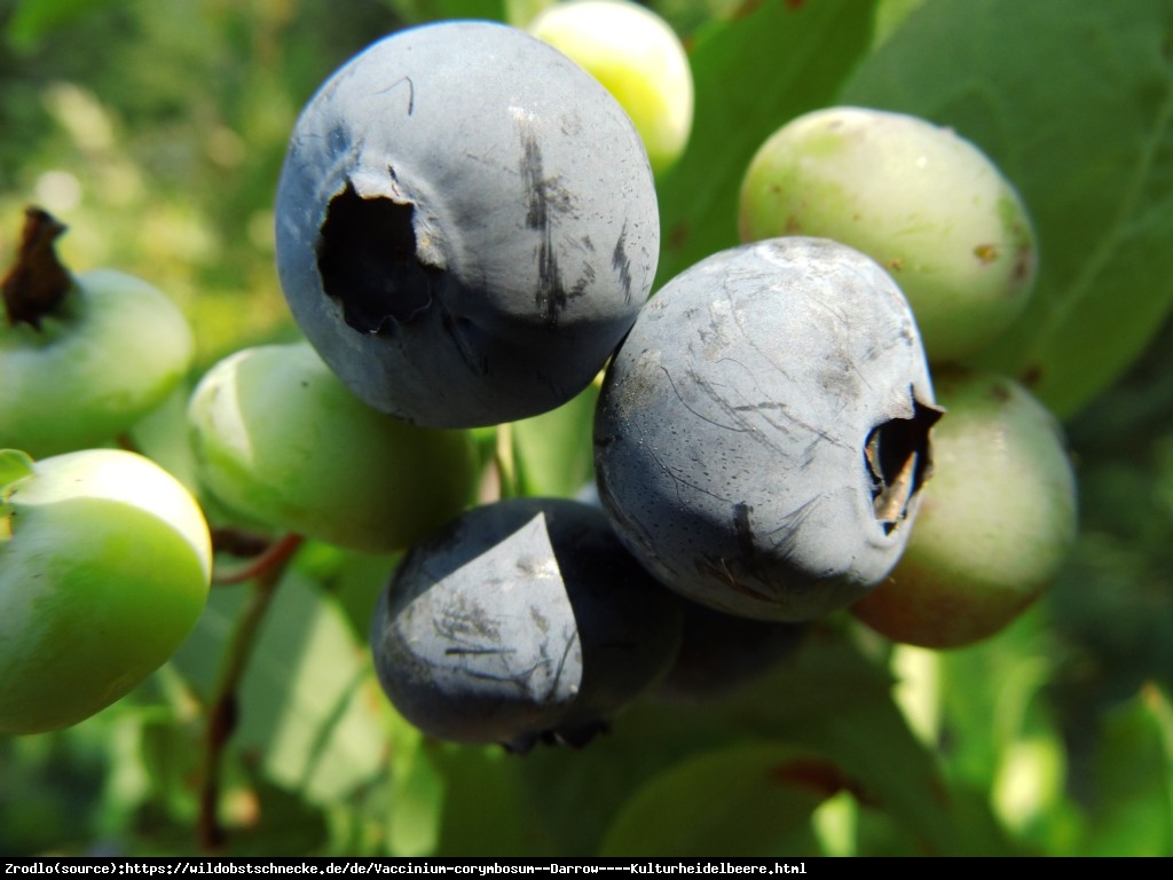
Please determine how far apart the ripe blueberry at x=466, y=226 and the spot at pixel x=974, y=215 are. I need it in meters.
It's about 0.026 m.
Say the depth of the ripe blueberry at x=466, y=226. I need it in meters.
Depth: 0.058 m.
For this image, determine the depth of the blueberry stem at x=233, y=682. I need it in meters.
It's roughly 0.079 m from the lens.
